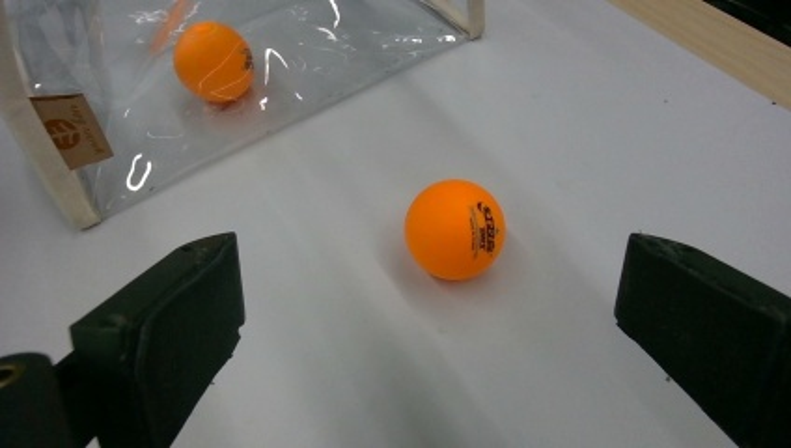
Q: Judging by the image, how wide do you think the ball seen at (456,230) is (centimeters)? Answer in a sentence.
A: The estimated width of the ball seen at (456,230) is 3.8 centimeters.
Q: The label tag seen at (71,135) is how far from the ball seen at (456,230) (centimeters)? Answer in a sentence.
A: From the ball seen at (456,230) to the label tag seen at (71,135) it is 16.5 centimeters.
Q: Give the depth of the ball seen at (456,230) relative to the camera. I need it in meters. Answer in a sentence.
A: The distance between the lens and the ball seen at (456,230) is 0.146 meters.
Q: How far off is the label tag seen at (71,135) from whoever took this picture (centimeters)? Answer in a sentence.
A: The label tag seen at (71,135) has a depth from the camera of 17.0 centimeters.
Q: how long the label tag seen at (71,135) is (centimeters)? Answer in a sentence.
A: The length of the label tag seen at (71,135) is about 3.0 centimeters.
